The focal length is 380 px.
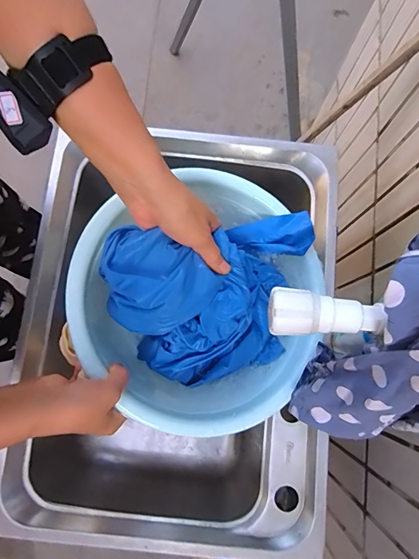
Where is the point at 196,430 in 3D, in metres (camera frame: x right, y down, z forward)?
(-0.015, 0.174, 0.435)

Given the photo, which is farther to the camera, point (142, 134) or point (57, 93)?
point (142, 134)

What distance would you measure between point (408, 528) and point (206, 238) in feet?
1.566

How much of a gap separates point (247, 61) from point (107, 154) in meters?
1.446

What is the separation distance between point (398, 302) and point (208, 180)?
33.9cm

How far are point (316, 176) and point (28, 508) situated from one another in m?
0.604

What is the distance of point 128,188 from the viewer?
355mm

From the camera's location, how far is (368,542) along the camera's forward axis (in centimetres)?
60.6

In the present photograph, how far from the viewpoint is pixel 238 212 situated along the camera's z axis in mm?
542

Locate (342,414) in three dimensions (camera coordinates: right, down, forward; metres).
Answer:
(0.117, 0.120, 0.334)

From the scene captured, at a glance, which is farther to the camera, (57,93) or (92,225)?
(92,225)

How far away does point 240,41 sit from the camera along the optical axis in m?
1.533

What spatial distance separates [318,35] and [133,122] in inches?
64.22

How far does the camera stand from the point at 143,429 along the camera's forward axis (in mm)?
690

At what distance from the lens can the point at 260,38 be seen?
4.857ft

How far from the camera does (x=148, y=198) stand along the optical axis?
35.4 centimetres

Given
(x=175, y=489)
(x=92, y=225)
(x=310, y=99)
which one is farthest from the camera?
(x=310, y=99)

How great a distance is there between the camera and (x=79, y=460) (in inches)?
24.18

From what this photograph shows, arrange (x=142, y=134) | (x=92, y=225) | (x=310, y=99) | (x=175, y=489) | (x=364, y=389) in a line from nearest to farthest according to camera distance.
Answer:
(x=364, y=389)
(x=142, y=134)
(x=92, y=225)
(x=175, y=489)
(x=310, y=99)

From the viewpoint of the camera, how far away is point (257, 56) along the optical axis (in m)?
1.507

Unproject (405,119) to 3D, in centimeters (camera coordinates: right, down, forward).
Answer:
(34.0, -27.7, 66.8)

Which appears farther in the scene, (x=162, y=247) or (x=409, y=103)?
(x=409, y=103)

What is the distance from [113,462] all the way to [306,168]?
58.3 cm
